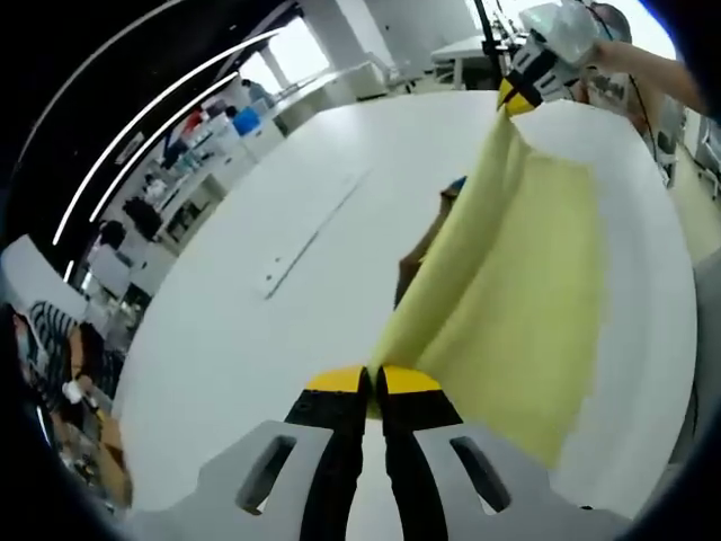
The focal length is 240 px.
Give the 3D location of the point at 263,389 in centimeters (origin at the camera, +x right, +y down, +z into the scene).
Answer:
(-12.9, 14.7, 23.9)

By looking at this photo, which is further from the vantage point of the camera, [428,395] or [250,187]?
[250,187]

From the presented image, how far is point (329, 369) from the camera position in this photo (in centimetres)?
22.7

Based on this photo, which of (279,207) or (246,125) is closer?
(279,207)

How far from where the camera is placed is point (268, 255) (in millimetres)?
382

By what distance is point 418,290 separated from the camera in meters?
0.14

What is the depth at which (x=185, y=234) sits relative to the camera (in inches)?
134.03

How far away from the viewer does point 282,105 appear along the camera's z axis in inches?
85.14

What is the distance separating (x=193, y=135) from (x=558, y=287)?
6.11m

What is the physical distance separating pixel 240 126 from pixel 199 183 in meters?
0.68

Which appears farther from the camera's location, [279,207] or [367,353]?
[279,207]

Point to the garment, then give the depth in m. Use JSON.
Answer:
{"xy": [507, 294], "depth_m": 0.184}

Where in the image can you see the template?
(419, 255)

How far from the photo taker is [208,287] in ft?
1.37

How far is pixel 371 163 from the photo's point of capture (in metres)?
0.42

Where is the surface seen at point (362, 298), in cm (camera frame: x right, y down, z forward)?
(-0.9, 3.4, 26.2)

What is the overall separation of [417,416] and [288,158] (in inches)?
28.94

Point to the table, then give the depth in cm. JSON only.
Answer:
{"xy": [259, 327], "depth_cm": 29.8}

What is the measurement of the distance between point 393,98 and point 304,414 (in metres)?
0.83

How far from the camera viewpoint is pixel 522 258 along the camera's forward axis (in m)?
0.20
